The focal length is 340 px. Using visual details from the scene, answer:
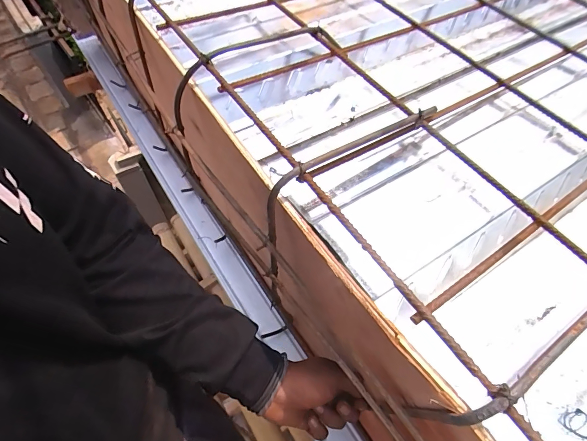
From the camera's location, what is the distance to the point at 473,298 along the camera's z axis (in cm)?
32.4

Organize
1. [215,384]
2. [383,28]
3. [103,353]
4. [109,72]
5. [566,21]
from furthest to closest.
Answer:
[109,72], [566,21], [383,28], [215,384], [103,353]

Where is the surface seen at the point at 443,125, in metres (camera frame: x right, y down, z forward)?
(0.183, -0.116, 0.414)

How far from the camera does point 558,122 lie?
38.2 cm

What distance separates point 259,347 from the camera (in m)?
0.38

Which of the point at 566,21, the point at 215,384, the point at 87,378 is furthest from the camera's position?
the point at 566,21

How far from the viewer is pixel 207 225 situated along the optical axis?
77.2 cm

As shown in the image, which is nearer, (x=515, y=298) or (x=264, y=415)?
(x=515, y=298)

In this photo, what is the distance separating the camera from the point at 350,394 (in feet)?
1.32

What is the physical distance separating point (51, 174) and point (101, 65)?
3.074 feet

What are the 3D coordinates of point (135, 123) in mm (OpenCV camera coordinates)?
(-425, -261, 945)

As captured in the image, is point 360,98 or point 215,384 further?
point 360,98

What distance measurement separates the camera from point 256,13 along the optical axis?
511mm

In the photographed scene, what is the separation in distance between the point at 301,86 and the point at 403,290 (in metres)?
0.35

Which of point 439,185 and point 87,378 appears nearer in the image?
point 87,378

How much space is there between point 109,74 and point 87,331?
3.177 ft

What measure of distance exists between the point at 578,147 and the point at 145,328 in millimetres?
498

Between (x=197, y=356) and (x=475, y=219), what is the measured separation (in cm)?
31.1

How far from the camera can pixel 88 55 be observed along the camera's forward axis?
1.08 m

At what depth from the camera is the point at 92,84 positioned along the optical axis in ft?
3.63

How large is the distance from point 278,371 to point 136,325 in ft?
0.51

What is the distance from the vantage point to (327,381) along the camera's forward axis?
386 millimetres

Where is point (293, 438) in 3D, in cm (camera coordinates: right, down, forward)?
(0.0, 68.1, 107.9)
